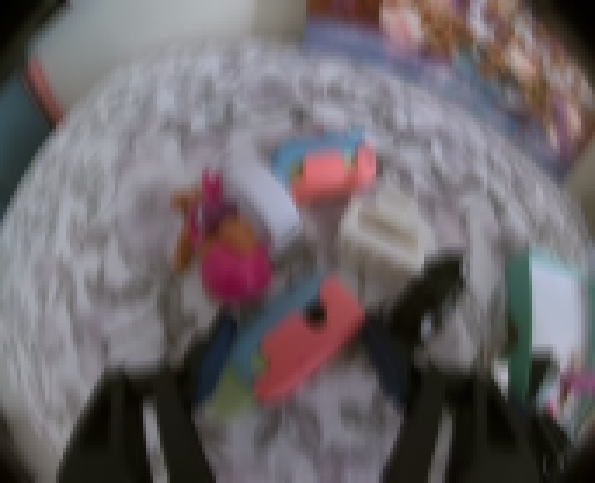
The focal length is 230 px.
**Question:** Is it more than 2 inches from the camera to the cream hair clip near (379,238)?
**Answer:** Yes.

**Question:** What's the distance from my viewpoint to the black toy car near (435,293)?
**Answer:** 4 inches.

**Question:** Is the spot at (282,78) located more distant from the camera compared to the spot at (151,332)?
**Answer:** Yes.

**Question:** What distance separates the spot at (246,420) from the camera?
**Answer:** 4 inches.

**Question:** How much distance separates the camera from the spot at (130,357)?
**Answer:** 4 inches.

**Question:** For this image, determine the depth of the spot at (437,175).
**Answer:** 7 inches.

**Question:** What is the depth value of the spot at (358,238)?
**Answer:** 4 inches.

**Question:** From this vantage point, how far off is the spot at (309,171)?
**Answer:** 5 inches.

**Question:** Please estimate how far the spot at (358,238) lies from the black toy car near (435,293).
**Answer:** 2 inches.

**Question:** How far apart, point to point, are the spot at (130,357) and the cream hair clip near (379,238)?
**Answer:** 7 inches.

